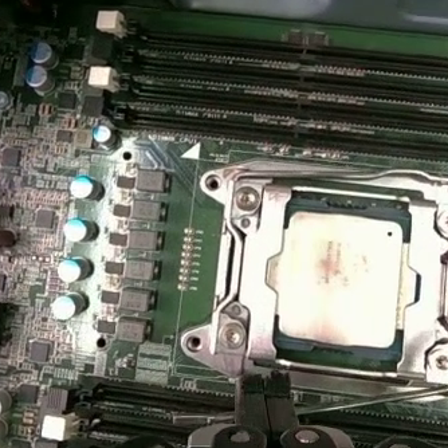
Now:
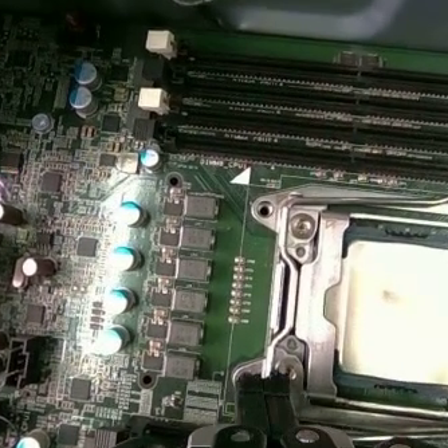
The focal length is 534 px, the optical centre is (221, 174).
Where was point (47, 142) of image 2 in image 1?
[7, 119]
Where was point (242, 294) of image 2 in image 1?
[190, 263]
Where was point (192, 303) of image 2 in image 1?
[142, 272]
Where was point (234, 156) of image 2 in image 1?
[184, 131]
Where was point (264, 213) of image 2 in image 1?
[213, 187]
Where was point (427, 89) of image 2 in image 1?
[370, 66]
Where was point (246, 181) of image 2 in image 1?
[195, 156]
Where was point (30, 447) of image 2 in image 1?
out of view
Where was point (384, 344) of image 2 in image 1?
[322, 309]
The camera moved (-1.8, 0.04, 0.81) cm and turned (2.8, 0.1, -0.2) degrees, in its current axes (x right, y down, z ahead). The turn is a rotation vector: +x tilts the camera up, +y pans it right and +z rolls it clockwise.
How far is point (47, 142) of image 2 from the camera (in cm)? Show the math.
Match in image 1: (7, 119)
Lens distortion: small
Corrected for the turn = (7, 119) rotated by (-2.8, -0.1, 0.2) degrees = (7, 144)
Parallax in x = 7 − 47 = -40 px
Pixels from centre = 7 − 221 = -214 px
Depth = (focal length × move right − pixels from centre × move ahead) / parallax = (534 × (-1.8) − (-214) × 0.81) / (-40) = (-961.2 − (-173.34)) / (-40) = -787.86 / (-40) = 19.7 cm
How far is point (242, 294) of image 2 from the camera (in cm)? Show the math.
Match in image 1: (190, 263)
Lens distortion: small
Corrected for the turn = (190, 263) rotated by (-2.8, -0.1, 0.2) degrees = (188, 290)
Parallax in x = 188 − 242 = -54 px
Pixels from centre = 188 − 221 = -33 px
Depth = (focal length × move right − pixels from centre × move ahead) / parallax = (534 × (-1.8) − (-33) × 0.81) / (-54) = (-961.2 − (-26.73)) / (-54) = -934.47 / (-54) = 17.3 cm
